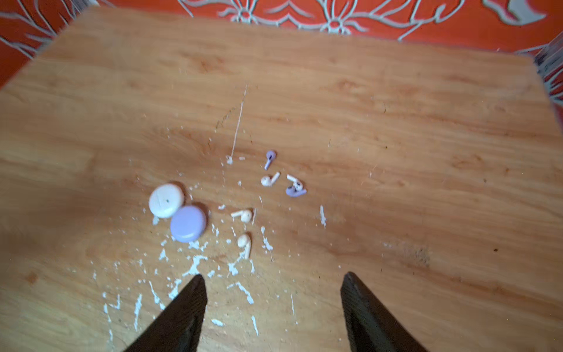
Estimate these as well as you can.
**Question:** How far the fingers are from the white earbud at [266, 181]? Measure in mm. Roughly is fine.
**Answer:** 219 millimeters

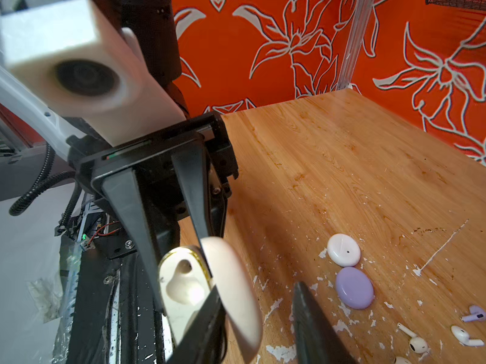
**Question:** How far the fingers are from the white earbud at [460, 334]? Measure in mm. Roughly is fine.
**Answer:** 319 millimeters

